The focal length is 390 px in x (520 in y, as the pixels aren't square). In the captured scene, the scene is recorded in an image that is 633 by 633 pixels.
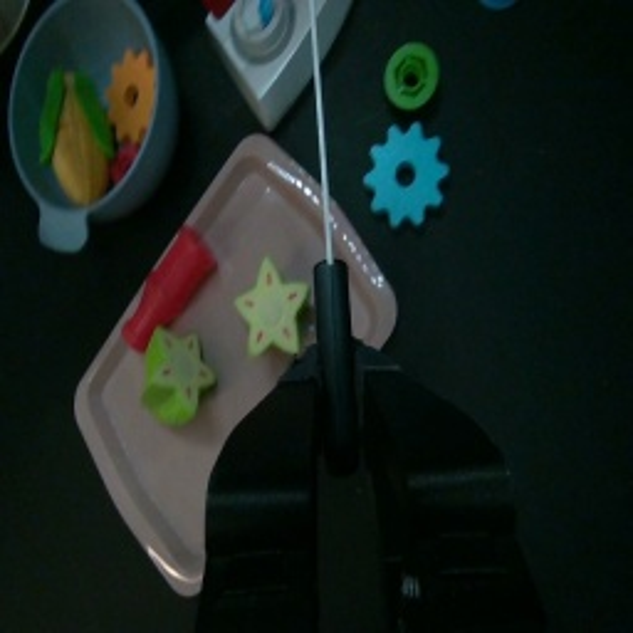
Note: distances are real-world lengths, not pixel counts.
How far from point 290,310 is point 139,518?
15.1 centimetres

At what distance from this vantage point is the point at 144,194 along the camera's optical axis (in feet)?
0.855

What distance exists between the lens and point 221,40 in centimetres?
26.0

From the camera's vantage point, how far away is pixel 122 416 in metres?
0.281

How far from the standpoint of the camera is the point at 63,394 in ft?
0.973

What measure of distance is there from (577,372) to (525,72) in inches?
5.50

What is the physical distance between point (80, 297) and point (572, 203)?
1.134ft

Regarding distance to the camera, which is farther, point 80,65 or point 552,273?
point 80,65

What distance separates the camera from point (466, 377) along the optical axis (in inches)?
9.06

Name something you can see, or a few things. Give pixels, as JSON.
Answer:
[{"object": "knife", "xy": [325, 174]}]

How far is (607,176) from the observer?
0.223 m

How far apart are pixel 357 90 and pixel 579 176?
0.143 metres

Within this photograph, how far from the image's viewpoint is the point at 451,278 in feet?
0.778

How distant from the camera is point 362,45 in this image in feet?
0.865

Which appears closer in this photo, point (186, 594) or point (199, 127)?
point (186, 594)

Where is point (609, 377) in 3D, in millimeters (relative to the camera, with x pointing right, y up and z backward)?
(162, -26, -214)

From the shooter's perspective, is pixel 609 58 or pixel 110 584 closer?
pixel 609 58

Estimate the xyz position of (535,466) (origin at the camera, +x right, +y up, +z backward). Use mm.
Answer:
(123, -64, -218)
